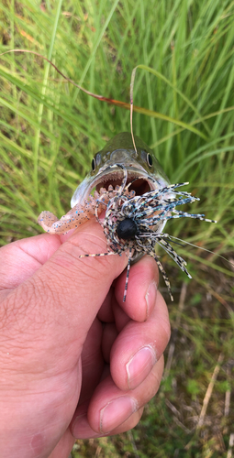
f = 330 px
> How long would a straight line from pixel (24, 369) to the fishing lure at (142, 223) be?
0.057 meters.
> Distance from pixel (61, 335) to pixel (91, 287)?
0.017 meters.
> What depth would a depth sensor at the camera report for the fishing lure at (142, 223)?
0.103 meters.
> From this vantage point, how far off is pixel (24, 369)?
0.100 meters.
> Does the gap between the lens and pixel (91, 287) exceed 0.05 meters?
Yep.
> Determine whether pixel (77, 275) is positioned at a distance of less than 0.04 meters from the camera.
Nope.
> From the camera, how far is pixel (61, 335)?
0.103 meters.
